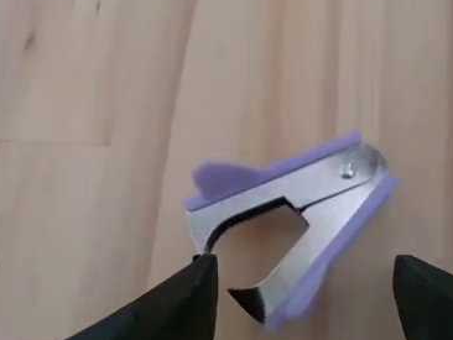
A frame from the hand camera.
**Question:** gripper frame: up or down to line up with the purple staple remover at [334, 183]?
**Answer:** up

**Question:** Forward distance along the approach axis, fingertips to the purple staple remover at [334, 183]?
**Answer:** approx. 0.9 cm

